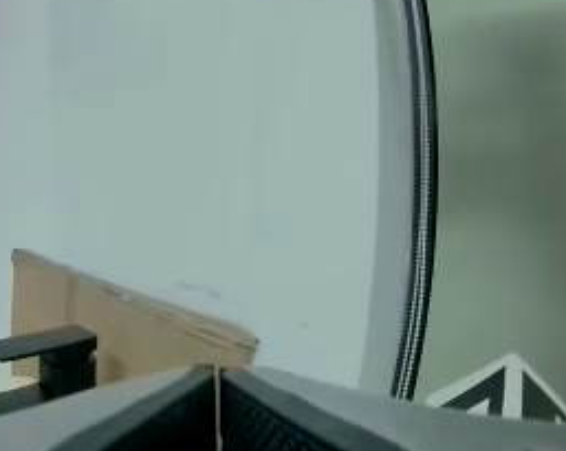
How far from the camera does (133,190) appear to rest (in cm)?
40.1

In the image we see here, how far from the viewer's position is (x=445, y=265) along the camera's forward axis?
0.427m

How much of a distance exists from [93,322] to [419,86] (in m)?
0.547

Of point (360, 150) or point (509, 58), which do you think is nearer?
point (360, 150)

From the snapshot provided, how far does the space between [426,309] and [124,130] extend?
0.477 m

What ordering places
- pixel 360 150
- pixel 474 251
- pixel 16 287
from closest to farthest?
1. pixel 360 150
2. pixel 474 251
3. pixel 16 287

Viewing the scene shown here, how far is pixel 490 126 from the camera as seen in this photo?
0.406 meters

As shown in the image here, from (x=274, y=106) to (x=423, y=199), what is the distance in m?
0.250

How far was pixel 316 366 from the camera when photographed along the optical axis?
0.831ft

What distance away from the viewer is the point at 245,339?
278 millimetres

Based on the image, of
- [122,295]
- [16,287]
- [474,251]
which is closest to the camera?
[122,295]

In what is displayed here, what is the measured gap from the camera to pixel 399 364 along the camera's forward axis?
0.433 metres

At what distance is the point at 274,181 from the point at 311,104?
0.072 meters

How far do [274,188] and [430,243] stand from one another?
0.254 metres

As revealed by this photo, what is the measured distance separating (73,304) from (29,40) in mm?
808

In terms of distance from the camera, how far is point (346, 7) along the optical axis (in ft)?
0.828

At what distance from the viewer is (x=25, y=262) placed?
525 mm

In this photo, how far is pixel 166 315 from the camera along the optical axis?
1.043ft

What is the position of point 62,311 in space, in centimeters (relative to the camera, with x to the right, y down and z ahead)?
(-33.4, 13.9, 43.4)

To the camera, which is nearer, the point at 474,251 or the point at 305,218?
the point at 305,218

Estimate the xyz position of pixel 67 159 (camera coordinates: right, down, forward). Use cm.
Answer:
(-38.1, -11.7, 50.3)

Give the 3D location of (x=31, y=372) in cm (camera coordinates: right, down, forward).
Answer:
(-46.9, 29.7, 49.8)

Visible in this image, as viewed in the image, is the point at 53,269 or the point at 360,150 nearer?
the point at 360,150
